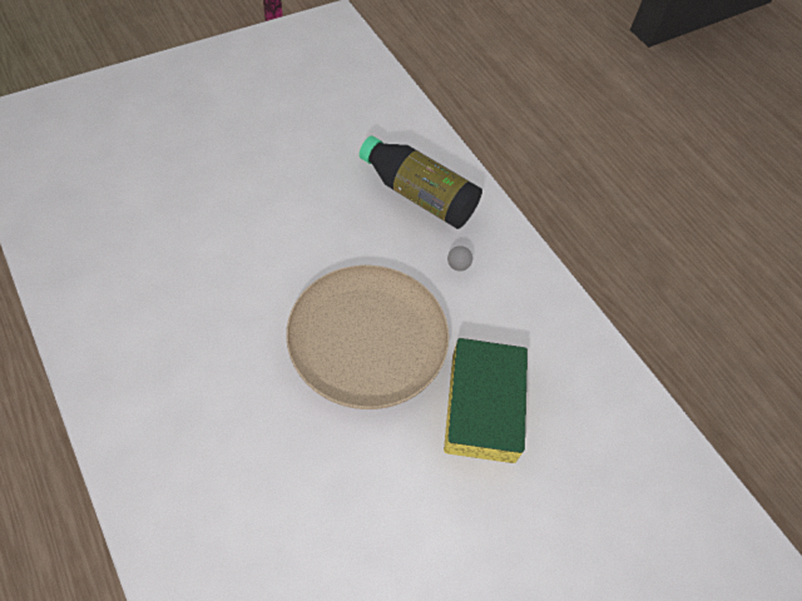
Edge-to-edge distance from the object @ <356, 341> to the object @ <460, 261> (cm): 4.5 cm
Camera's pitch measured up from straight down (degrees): 32 deg
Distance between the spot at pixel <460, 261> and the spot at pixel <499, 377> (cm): 14.5 cm
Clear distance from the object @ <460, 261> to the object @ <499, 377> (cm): 9.6 cm
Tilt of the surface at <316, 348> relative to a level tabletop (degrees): 0 deg
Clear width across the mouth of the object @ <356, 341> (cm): 15.8 cm
